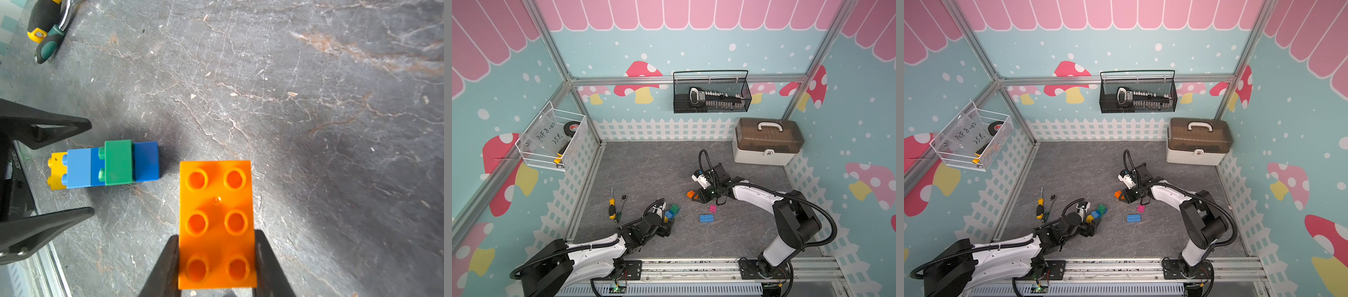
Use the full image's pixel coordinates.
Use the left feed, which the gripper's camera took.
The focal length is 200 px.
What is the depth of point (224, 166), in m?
0.090
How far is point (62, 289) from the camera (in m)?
0.261
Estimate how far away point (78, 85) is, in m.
0.284
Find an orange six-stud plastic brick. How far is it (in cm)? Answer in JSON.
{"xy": [215, 200], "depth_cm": 8.7}
